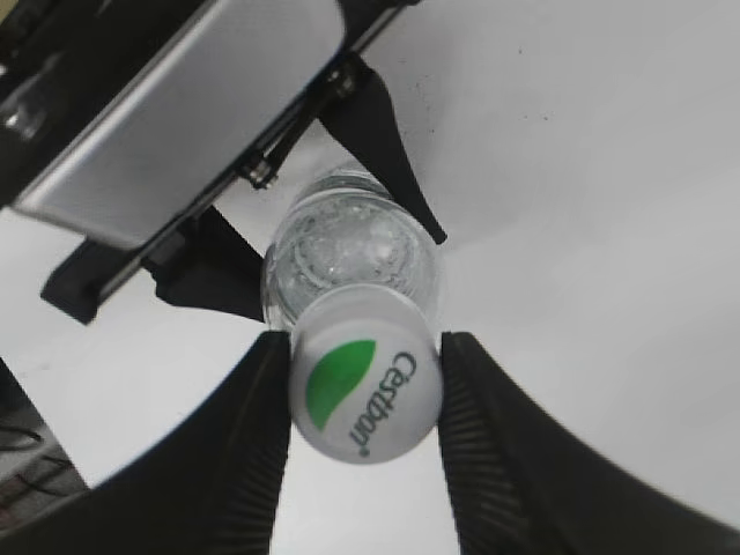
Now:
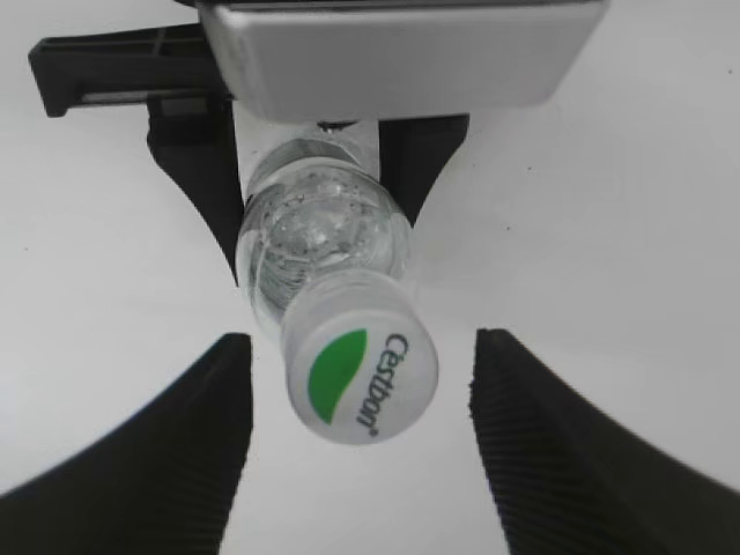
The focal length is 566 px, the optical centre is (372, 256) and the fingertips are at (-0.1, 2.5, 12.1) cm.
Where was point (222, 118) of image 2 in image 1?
[198, 237]
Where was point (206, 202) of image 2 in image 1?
[230, 300]
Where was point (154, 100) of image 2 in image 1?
[145, 259]
